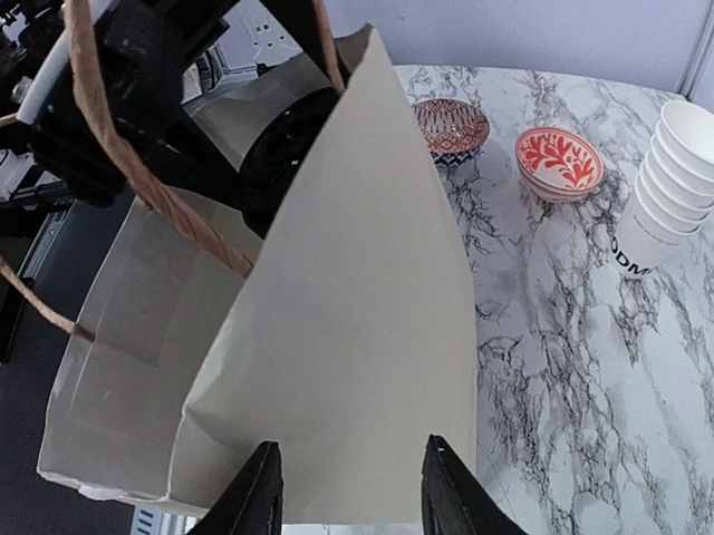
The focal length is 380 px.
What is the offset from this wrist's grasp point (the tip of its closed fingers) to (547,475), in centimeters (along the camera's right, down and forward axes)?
(18.1, 14.0, 19.0)

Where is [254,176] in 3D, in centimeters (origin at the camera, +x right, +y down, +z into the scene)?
(-4.2, -4.0, 16.7)

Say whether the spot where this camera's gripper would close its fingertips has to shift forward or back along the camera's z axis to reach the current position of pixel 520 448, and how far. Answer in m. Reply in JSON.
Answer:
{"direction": "forward", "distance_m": 0.208}

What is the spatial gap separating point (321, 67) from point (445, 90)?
0.530 m

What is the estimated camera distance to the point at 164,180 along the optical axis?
15.0 centimetres

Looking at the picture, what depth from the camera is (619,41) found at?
1.740ft

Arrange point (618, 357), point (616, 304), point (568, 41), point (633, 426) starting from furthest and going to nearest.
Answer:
point (568, 41), point (616, 304), point (618, 357), point (633, 426)

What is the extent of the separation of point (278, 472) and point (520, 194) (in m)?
0.454

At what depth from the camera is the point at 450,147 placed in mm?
500

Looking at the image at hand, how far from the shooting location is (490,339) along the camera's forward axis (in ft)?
1.191

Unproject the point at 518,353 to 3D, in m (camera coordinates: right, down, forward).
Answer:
(0.168, 0.088, 0.350)

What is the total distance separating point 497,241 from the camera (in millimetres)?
421

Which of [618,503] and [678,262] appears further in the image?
[678,262]

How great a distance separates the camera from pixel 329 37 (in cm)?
12.5

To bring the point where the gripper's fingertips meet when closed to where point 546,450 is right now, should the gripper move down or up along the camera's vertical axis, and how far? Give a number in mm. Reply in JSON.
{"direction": "down", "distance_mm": 120}

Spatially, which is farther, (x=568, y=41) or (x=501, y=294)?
(x=568, y=41)

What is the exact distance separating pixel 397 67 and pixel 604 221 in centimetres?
45.6

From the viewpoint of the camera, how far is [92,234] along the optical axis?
21.58 inches

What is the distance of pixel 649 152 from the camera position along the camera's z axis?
0.868 ft

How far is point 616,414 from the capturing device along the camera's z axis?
0.296m

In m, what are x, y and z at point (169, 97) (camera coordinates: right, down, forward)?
(-0.033, -0.031, 0.061)

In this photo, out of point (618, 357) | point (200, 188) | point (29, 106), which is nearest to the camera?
point (29, 106)

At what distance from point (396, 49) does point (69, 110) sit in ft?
2.458

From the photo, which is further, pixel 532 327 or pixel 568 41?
pixel 568 41

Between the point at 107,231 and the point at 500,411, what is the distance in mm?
610

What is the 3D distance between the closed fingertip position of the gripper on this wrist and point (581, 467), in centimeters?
31.6

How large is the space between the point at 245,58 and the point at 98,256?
498mm
